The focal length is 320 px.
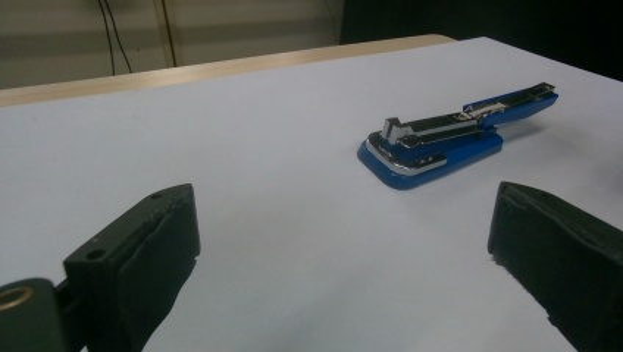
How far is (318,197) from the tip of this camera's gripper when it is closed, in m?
0.110

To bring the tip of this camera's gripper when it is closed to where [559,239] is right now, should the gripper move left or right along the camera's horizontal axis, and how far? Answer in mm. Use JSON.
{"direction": "right", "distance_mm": 45}

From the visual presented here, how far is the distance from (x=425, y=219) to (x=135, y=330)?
0.188 metres

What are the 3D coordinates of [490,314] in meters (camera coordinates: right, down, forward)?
(0.093, 0.072, 0.165)

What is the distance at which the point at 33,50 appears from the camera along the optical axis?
3.413ft

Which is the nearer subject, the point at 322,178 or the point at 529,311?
the point at 529,311

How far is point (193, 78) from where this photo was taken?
1.327ft

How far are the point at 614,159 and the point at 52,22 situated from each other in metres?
1.436

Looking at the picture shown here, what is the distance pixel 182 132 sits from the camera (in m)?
0.270

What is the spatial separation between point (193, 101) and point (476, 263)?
0.275 metres

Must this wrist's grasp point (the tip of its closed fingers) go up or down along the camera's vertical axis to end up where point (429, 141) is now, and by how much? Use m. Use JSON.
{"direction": "up", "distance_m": 0.034}

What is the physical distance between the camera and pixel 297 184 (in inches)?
9.10

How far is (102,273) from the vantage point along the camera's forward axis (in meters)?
0.057

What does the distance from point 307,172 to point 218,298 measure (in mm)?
114

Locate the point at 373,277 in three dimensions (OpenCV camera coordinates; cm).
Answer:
(3.4, 5.7, 17.7)

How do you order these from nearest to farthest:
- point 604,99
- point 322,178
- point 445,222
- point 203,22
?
point 445,222
point 322,178
point 604,99
point 203,22

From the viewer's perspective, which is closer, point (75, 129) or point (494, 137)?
point (75, 129)

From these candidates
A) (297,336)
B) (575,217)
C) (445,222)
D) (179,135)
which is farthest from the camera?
(179,135)

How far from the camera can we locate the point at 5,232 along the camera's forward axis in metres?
0.180

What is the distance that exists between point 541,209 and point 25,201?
10.36 inches

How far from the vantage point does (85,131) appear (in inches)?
10.19

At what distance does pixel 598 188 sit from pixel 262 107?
0.298 metres

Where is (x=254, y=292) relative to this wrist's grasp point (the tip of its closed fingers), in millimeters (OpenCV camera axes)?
(-39, 53, 51)

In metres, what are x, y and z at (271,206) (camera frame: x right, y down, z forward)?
(-0.027, 0.020, 0.213)

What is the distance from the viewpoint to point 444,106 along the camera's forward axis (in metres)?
0.350

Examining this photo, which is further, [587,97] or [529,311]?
[587,97]

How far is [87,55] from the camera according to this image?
1.130m
